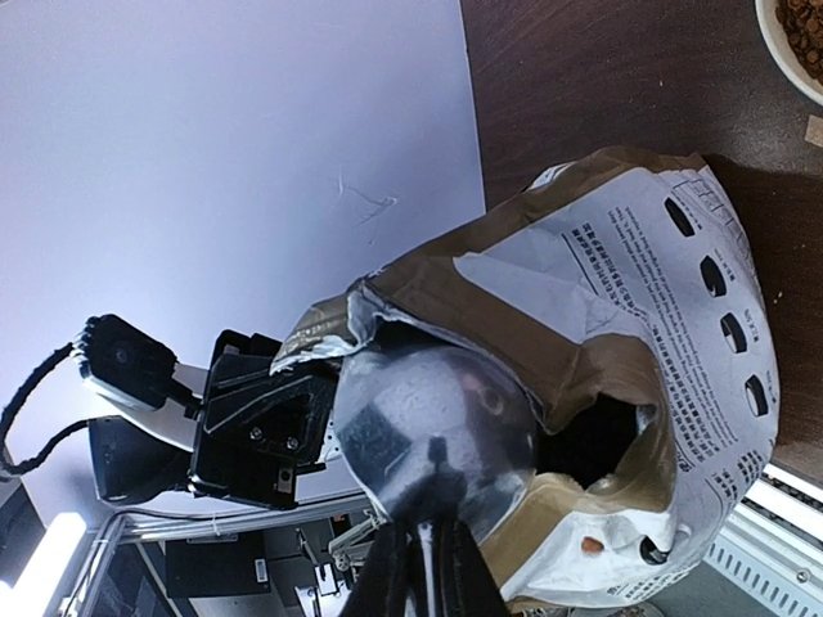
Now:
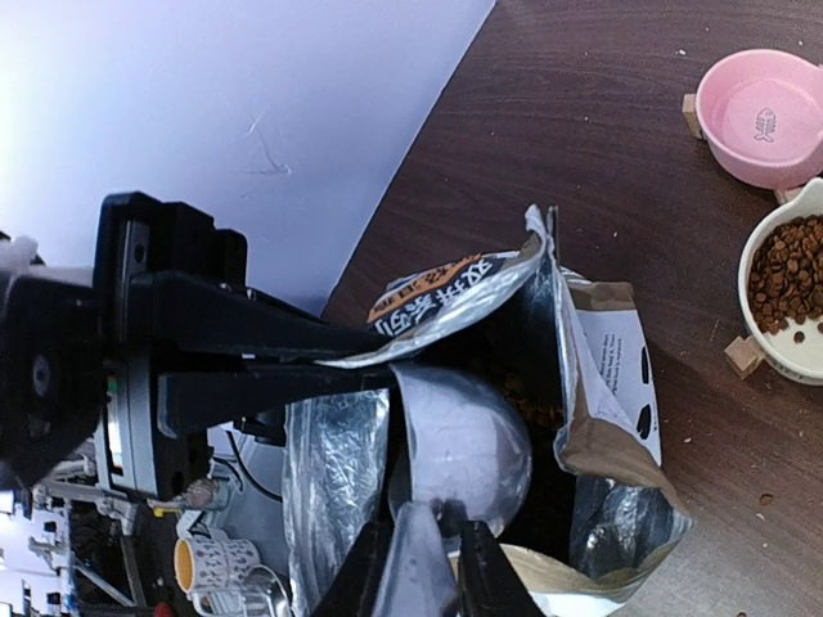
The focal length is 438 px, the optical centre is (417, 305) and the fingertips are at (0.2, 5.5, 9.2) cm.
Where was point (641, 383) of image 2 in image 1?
[683, 239]
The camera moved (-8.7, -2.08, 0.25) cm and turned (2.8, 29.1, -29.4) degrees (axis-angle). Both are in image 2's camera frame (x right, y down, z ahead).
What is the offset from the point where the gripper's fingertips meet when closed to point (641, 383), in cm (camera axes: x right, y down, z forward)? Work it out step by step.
Match in image 1: (683, 239)
Lens distortion: large, but it mostly cancels out here
Corrected for the turn = (683, 239) rotated by (-2.8, -29.1, 29.4) degrees = (435, 335)
Disparity in x = 435 - 641 = -206 px
Pixels from centre = 435 - 417 = 18 px
Depth = (focal length * move right - pixels from centre * move ahead) / disparity = (438 * (-8.7) - 18 * 0.25) / (-206) = (-3810.6 - 4.5) / (-206) = -3815.1 / (-206) = 18.5 cm
Right of the camera ≈ 10.5 cm
Down from the camera ≈ 3.7 cm
From the fingertips = (right, down, depth) - fingertips = (10.5, 3.7, 18.5) - (0.2, 5.5, 9.2) = (10.3, -1.8, 9.3) cm
Would closing now pinch that exact spot? no
